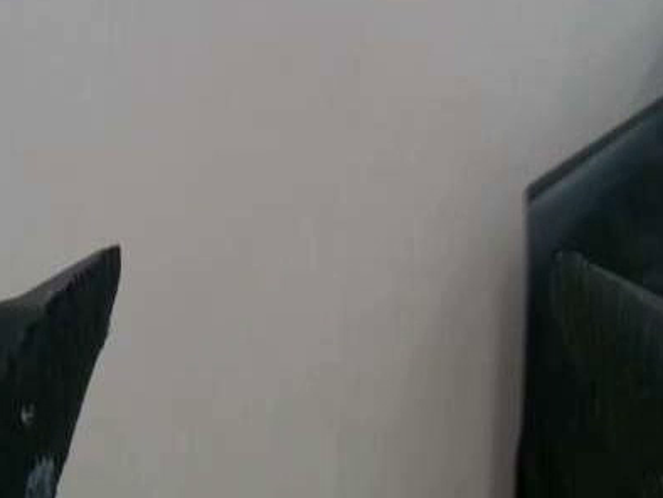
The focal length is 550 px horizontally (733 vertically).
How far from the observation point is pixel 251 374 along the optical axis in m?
0.425

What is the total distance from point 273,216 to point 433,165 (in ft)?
0.397

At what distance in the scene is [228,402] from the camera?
0.427 metres

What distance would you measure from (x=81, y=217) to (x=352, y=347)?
224 millimetres

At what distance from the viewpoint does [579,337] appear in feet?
0.388

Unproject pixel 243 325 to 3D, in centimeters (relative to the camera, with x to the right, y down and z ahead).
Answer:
(-6.9, 4.5, 42.1)

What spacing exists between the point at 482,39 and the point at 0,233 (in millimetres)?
382

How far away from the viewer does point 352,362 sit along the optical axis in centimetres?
42.3

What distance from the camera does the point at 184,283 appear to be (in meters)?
0.418

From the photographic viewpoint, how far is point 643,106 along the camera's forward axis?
403mm

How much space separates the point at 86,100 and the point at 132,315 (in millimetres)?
128

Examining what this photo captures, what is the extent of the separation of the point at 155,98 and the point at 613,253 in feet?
1.065

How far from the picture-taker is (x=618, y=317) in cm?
10.5

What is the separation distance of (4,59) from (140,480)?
270 millimetres

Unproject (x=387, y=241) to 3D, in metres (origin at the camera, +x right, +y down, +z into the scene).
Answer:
(0.042, -0.004, 0.414)

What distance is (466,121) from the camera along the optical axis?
1.331ft

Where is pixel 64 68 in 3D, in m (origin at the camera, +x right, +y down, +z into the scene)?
(-0.202, -0.103, 0.402)

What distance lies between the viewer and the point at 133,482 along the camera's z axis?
1.424ft
